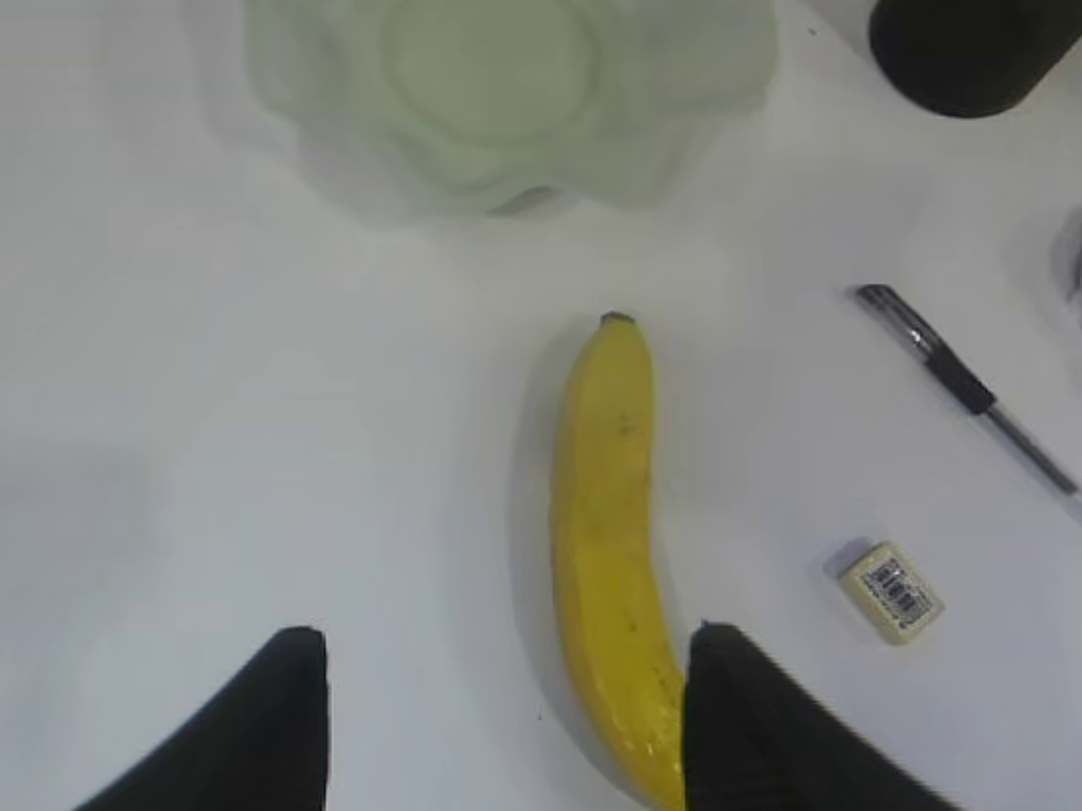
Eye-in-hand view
Please say whether the banana is narrow enough for gripper fingers that open to 2cm. (Y/N) N
To get to the banana, must the bottle move right or left in the picture? left
Which way, up or down in the image, would the bottle have to slide to end up at the banana? down
